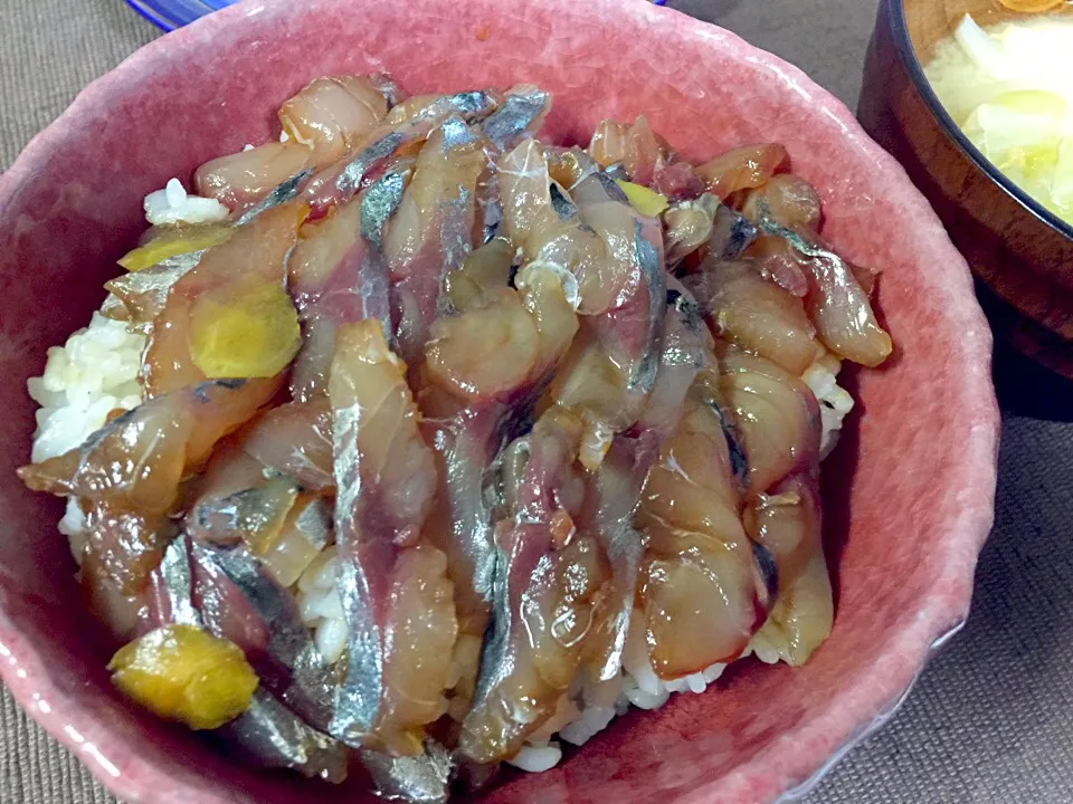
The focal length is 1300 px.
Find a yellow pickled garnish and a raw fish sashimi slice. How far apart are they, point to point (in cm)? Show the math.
Yellow pickled garnish: pixel (186, 676), depth ≈ 18.9 cm
Raw fish sashimi slice: pixel (386, 552), depth ≈ 19.2 cm
Offset across the image ≈ 3.4 cm
Depth offset = 19.2 − 18.9 = 0.3 cm
Distance = √(offset across the image² + depth offset²) = √(3.4² + 0.3²) = 3.4 cm
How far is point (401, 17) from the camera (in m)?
0.27
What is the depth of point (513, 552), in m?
0.20
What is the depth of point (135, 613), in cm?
20.1
